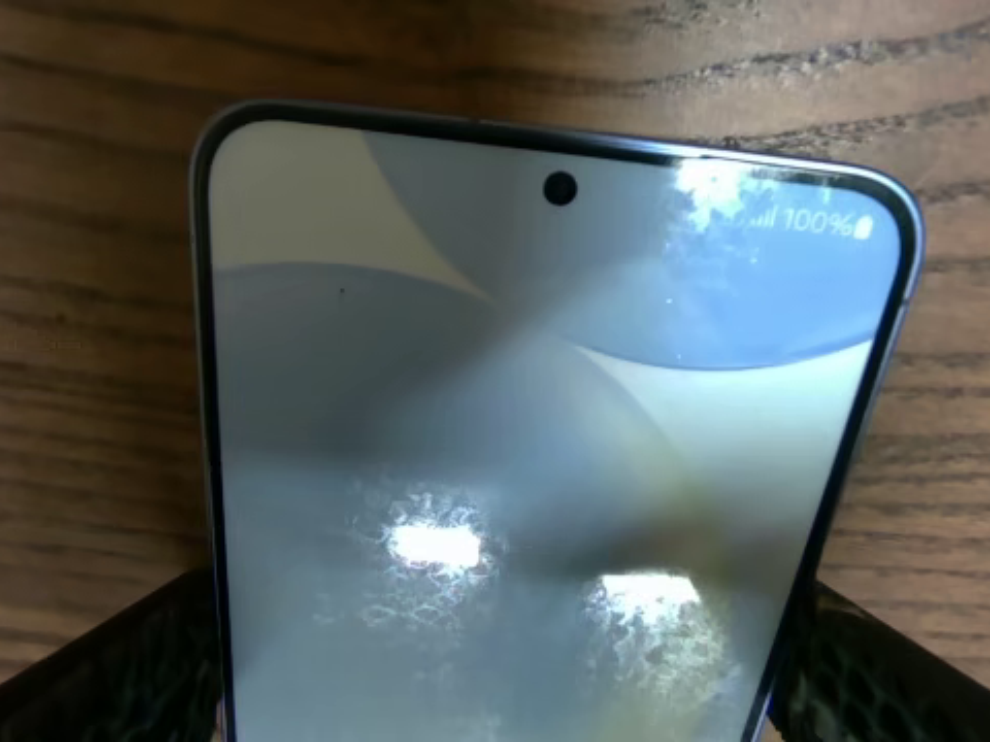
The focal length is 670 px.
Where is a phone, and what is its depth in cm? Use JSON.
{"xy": [547, 328], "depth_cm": 7.0}
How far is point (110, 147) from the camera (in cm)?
7.6
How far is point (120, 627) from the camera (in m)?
0.074
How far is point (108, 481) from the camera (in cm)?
9.2
